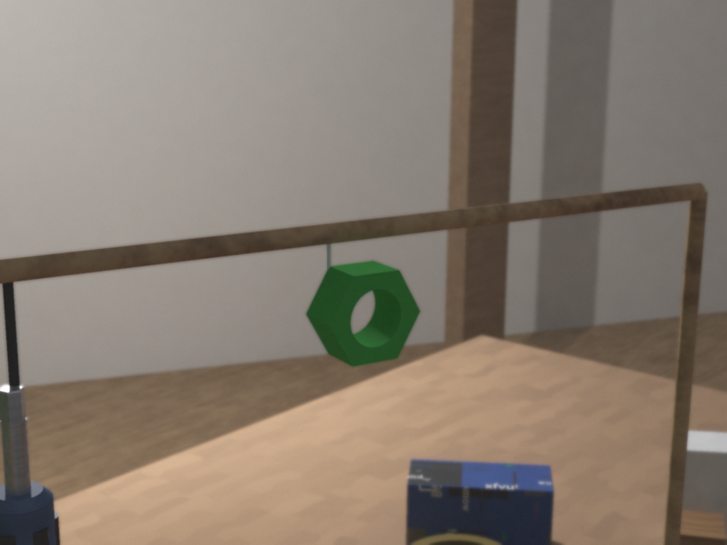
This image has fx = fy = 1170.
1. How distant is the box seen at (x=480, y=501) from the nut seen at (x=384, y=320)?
0.658 m.
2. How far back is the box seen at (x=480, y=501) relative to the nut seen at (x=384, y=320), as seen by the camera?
0.624 m.
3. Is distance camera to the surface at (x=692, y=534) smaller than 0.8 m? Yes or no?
No.
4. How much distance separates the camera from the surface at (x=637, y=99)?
3.878 m.
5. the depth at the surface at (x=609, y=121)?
3.859 m.
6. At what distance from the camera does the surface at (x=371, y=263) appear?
0.410 m.
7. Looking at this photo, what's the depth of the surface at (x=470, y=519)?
1.042 m.
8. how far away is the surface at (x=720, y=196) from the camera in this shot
4.090 m.
